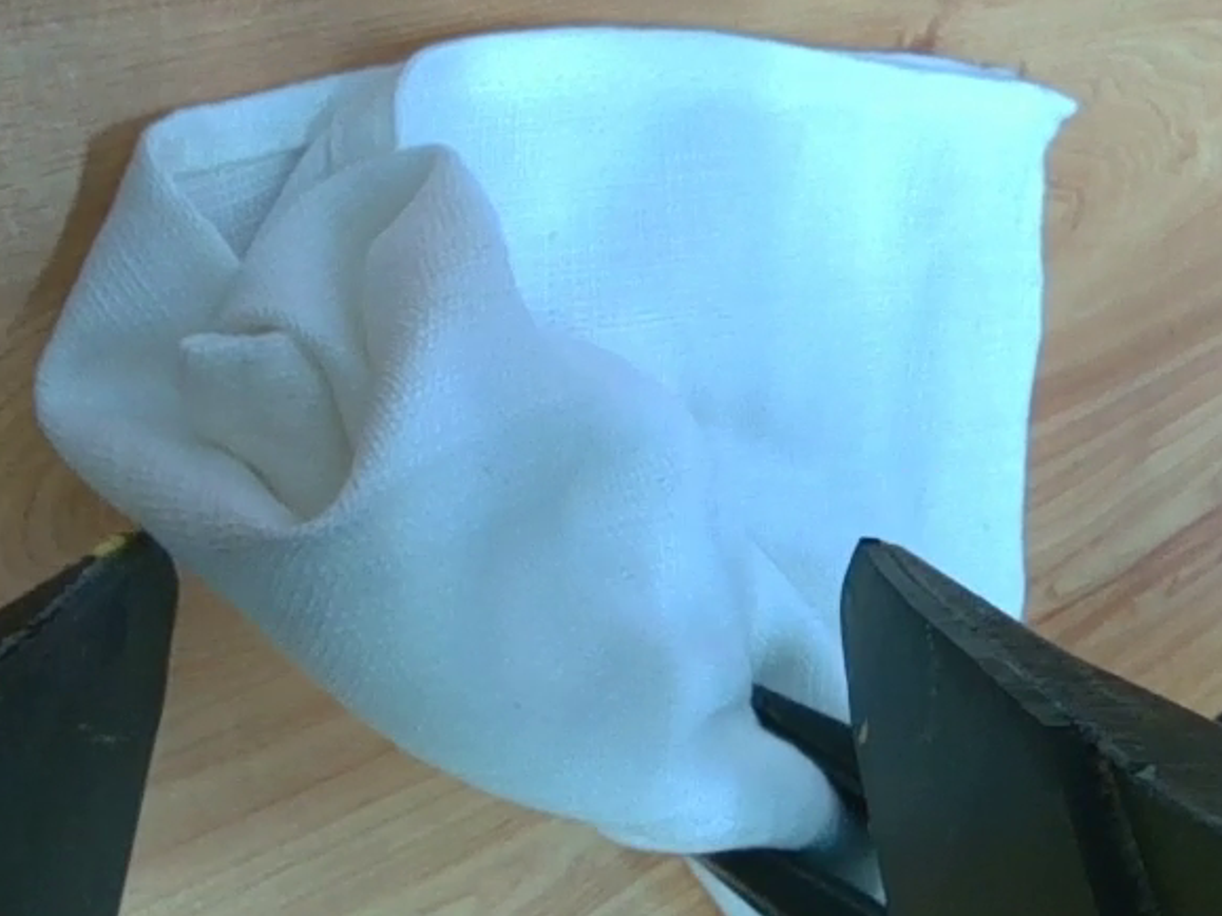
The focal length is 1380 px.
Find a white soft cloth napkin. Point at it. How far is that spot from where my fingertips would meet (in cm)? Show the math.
Where the fingertips would meet: pixel (508, 576), depth ~ 14.9 cm
White soft cloth napkin: pixel (444, 275), depth ~ 16.2 cm
Ahead = object depth - fingertip depth = 16.2 - 14.9 = 1.3 cm
Right of the fingertips ~ -0.8 cm
Down from the fingertips ~ -3.4 cm
Straight-line distance = sqrt(ahead**2 + right**2 + down**2) = sqrt(1.3**2 + (-0.8)**2 + (-3.4)**2) = 3.7 cm
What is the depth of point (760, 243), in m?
0.24
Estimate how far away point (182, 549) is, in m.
0.15
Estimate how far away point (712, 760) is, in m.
0.19
